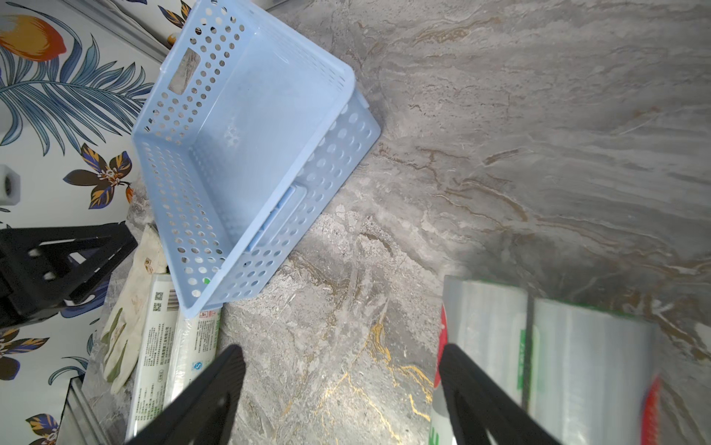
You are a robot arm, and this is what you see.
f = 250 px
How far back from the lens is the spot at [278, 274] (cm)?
29.1 centimeters
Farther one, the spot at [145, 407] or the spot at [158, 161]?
the spot at [158, 161]
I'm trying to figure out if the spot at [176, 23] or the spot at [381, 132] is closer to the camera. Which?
the spot at [381, 132]
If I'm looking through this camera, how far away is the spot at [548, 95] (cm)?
18.7 centimeters
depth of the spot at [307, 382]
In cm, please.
24.7 centimeters
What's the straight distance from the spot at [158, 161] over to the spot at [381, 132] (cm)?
35.1 centimeters
